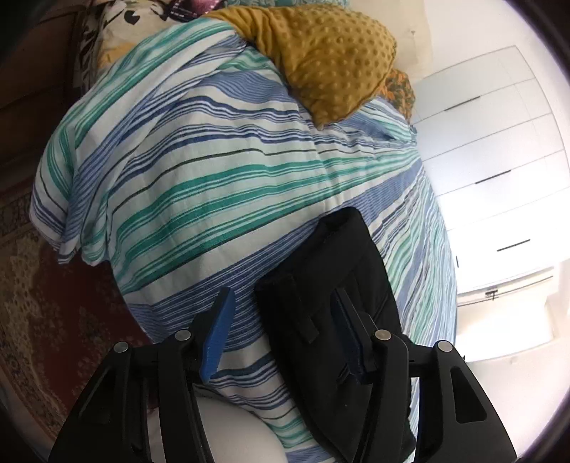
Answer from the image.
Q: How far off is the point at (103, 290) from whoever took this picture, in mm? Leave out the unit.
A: 401
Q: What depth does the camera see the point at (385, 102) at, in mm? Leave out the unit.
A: 465
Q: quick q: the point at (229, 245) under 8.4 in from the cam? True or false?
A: True
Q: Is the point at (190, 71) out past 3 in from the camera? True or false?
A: True
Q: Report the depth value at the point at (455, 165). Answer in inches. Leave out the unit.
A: 64.9
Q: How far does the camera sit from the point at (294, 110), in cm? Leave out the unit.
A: 25.5
